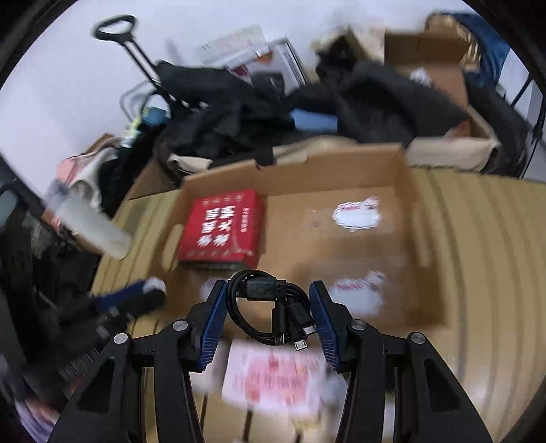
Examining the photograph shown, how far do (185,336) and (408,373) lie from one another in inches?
3.01

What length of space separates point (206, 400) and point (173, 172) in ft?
1.635

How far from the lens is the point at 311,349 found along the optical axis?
178mm

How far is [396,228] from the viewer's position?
0.220 m

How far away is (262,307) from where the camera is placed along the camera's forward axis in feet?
0.754

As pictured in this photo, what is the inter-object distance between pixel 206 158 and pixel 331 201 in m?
0.315

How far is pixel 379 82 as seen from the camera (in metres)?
0.195

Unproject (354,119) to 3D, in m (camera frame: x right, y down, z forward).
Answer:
(0.125, -0.164, 0.259)

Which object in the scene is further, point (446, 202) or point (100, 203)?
point (100, 203)

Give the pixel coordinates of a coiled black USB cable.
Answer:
(263,300)

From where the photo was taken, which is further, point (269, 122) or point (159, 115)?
point (159, 115)

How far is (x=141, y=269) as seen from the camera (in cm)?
33.2

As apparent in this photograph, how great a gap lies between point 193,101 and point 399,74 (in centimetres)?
52.6

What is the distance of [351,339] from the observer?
64 millimetres

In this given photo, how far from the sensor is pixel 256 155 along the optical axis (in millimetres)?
359

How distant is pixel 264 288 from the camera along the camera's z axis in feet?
0.352

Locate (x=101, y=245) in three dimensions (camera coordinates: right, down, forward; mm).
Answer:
(-339, 28, 324)

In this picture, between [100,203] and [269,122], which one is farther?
[100,203]
